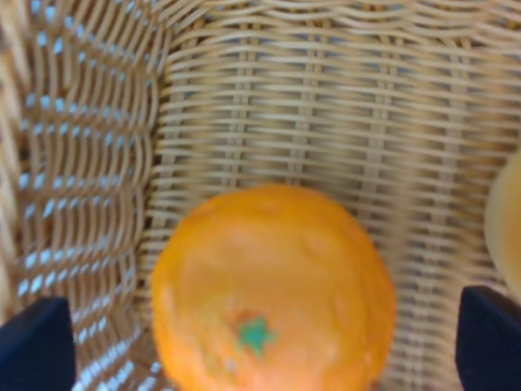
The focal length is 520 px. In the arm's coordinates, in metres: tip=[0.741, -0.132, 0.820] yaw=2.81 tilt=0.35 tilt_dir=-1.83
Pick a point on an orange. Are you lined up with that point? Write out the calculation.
Orange: at (273, 291)
Spot straight below the gripper: (265, 302)
Offset right in the picture ≈ 0.002 m
Offset up in the picture ≈ 0.003 m
Picture right, in the arm's axes = (cos(yaw), sin(yaw)) = (cos(2.81), sin(2.81)) = (-0.946, 0.326)
Picture up, in the arm's axes = (-sin(yaw), cos(yaw)) = (-0.326, -0.946)
Move = offset right * picture right + offset up * picture up = 0.002 * (-0.946, 0.326) + 0.003 * (-0.326, -0.946) = (-0.003, -0.002) m
Target = tip + move = (0.741, -0.132) + (-0.003, -0.002) = (0.738, -0.134) m
Distance to move = sqrt((-0.003)^2 + (-0.002)^2) = 0.004 m
Lined up (within 0.02 m)? 0.004 < 0.02, so yes
